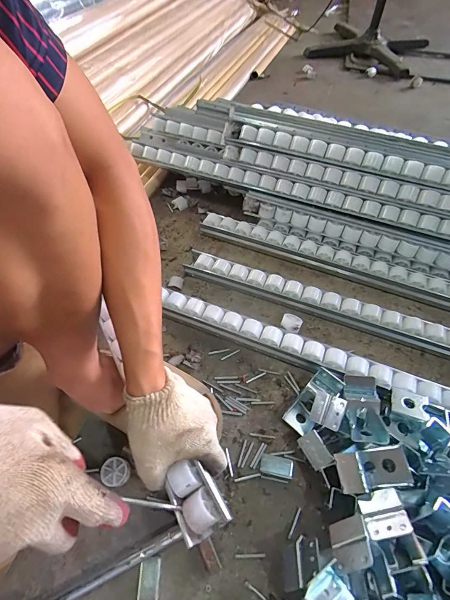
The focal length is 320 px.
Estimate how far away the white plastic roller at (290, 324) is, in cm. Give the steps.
Edge pixels: (281, 319), (301, 326)
True size ≈ 3.8 cm
Size in the image = √((301 - 281)² + (326 - 319)²) = 21 px
Depth = focal length × true size / size in the image = 320 × 3.8 / 21 = 57.9 cm
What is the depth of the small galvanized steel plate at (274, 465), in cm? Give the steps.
Edge pixels: (259, 463), (293, 470)
True size ≈ 4.9 cm
Size in the image = √((293 - 259)² + (470 - 463)²) = 35 px
Depth = focal length × true size / size in the image = 320 × 4.9 / 35 = 44.8 cm
